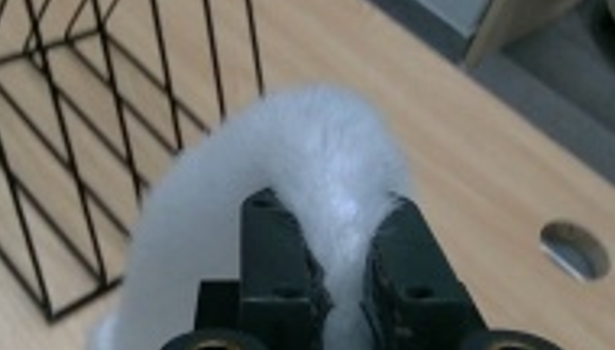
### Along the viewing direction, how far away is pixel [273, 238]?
Around 96 millimetres.

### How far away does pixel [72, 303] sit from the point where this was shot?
Roughly 350 millimetres from the viewpoint.

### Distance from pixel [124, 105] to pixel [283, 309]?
399 millimetres

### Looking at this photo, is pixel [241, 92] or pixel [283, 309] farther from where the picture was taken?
That would be pixel [241, 92].

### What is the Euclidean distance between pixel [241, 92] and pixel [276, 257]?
approx 417 millimetres

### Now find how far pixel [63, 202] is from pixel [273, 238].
About 326 millimetres apart.

